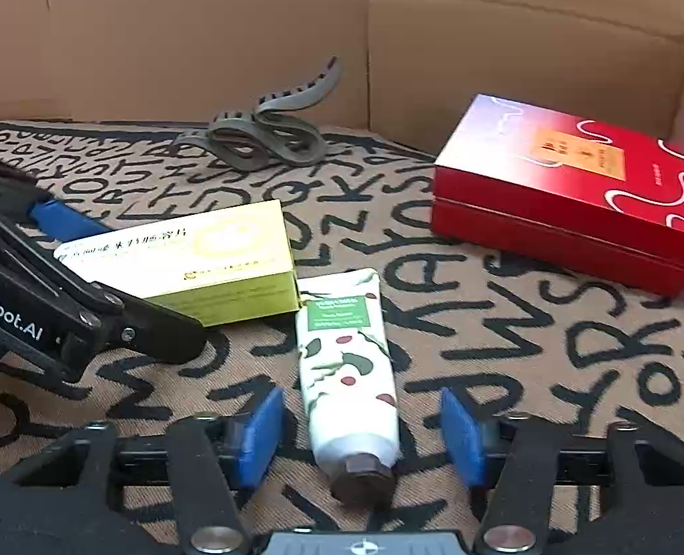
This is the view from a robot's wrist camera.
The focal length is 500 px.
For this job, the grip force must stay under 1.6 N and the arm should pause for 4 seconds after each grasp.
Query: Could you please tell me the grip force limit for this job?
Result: Under 1.6 N
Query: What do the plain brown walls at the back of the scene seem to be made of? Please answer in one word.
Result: Cardboard
Query: Guess how far the tube at 348,370 is from the lens. (in mm) Spell it out.
Result: One hundred forty-three millimetres.
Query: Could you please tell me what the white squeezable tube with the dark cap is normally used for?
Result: Holding and dispensing cream
Query: Hey, which is nearer the camera, point 478,155 or point 183,277?
Result: Point 183,277.
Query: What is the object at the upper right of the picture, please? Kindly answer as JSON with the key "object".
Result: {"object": "red box"}
Query: Could you work out the distance between point 31,29 and the tube at 348,370 (mm)? Spell it out.
Result: Five hundred twenty-two millimetres.
Query: Distance of point 500,368 from camera < 400 millimetres? Yes or no?
Result: Yes.
